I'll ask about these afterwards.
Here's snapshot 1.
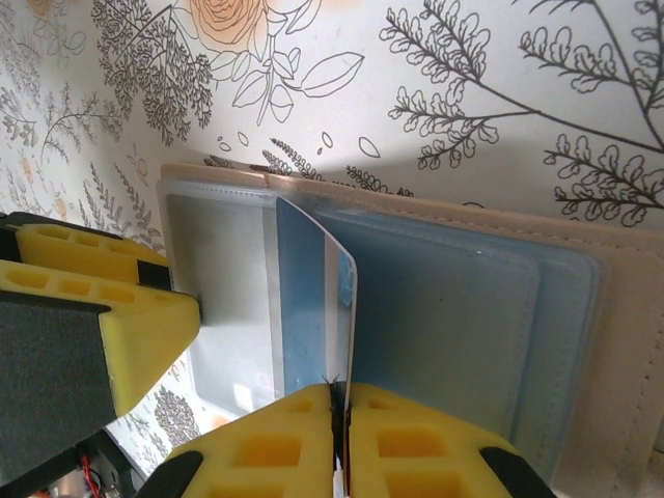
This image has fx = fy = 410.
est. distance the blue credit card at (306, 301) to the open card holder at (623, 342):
7.6 centimetres
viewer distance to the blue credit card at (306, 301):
11.9 centimetres
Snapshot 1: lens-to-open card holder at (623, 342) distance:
7.4 centimetres
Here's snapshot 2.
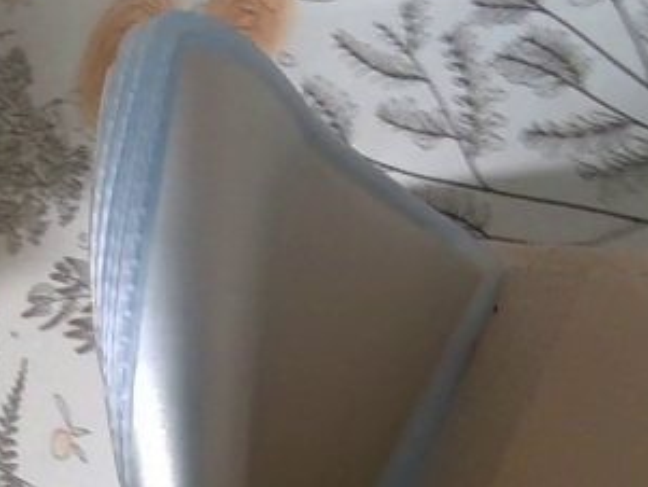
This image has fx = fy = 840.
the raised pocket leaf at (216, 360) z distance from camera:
6.9 centimetres
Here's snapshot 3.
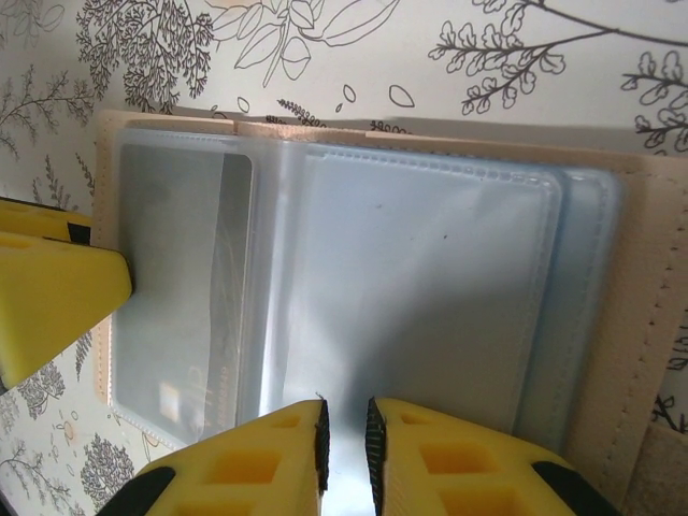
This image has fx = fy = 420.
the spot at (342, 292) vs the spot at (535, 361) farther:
The spot at (342, 292)
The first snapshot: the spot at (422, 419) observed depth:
7.2 centimetres
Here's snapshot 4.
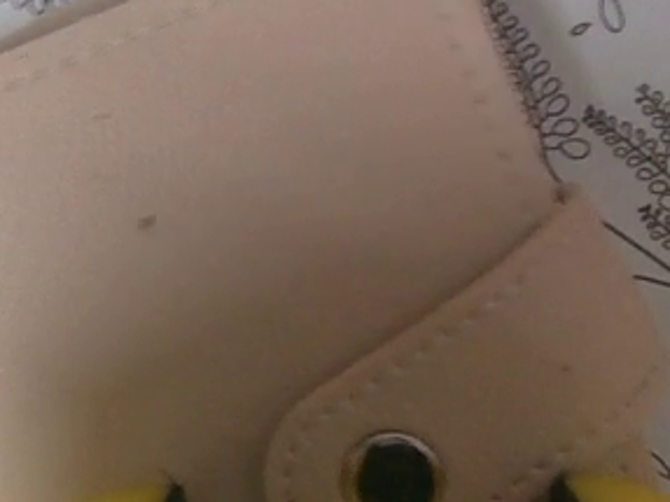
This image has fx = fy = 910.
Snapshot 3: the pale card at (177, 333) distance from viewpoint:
12.6 centimetres
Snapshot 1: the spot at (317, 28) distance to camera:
9.8 centimetres
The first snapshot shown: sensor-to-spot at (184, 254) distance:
15.4 centimetres
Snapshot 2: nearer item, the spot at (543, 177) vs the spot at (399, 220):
The spot at (399, 220)
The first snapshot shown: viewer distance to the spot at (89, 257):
14.8 centimetres
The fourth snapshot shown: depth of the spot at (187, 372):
9.2 centimetres
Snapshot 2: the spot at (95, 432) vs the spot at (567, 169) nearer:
The spot at (567, 169)
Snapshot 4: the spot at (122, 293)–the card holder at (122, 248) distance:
0.4 centimetres
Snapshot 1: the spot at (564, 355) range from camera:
8.0 centimetres
